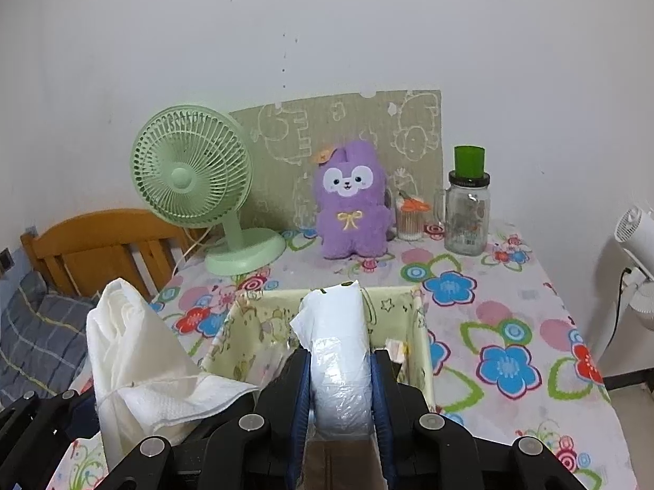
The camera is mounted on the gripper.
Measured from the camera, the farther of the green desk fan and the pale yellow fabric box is the green desk fan.
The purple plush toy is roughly 125mm across.
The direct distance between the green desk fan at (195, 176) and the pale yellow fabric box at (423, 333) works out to 400mm.
